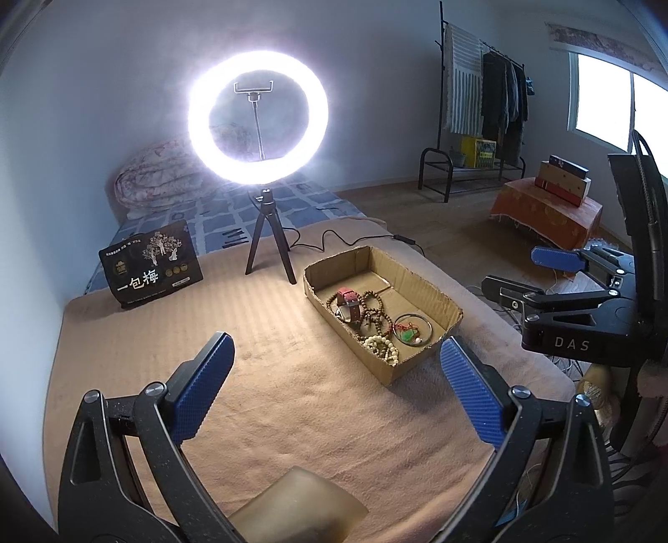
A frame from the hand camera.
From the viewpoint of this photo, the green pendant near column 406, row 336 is 41 centimetres away.
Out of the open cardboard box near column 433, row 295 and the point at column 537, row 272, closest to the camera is the open cardboard box near column 433, row 295.
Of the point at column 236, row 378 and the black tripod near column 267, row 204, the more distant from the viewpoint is the black tripod near column 267, row 204.
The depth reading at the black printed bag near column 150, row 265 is 47 centimetres.
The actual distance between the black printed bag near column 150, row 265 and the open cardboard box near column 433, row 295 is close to 59 centimetres.
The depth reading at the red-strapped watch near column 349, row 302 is 41 centimetres.
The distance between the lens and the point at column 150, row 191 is 93 centimetres.
